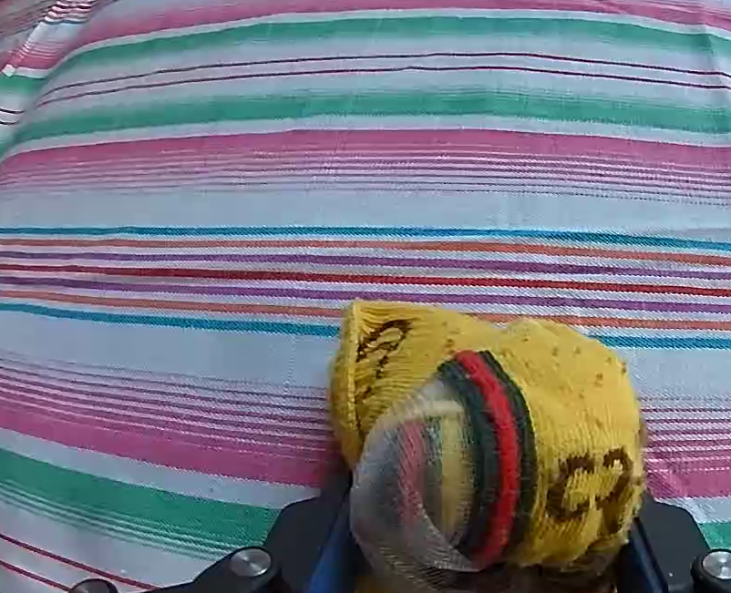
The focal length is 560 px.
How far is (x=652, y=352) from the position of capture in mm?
124

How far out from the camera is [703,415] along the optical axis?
114mm

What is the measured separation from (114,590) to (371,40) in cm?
19.1

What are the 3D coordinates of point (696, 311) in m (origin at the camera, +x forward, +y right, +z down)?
(0.126, 0.085, 0.004)

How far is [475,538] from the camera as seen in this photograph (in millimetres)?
76

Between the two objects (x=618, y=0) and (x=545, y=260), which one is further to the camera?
(x=618, y=0)

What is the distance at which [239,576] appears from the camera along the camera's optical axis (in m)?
0.08

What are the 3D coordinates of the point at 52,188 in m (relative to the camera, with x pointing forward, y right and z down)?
(0.194, -0.126, -0.042)

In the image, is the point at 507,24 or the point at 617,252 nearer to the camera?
the point at 617,252

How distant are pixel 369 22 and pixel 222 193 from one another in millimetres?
92

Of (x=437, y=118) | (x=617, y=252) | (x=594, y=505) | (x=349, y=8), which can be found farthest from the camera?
(x=349, y=8)

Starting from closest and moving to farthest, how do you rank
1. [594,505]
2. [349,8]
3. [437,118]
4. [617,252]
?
[594,505], [617,252], [437,118], [349,8]

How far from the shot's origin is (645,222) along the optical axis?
14.1 centimetres

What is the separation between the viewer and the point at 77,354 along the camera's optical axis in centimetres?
15.6

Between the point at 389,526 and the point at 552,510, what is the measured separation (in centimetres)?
2.6

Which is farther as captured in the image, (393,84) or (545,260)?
(393,84)

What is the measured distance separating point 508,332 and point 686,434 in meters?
0.06

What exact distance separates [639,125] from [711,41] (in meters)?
0.07

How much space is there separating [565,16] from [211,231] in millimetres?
151

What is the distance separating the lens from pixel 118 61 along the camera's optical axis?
0.741 feet

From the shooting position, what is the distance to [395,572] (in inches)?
3.47

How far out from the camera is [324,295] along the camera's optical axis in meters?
0.15

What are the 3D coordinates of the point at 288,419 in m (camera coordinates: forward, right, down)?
(0.135, -0.019, 0.030)
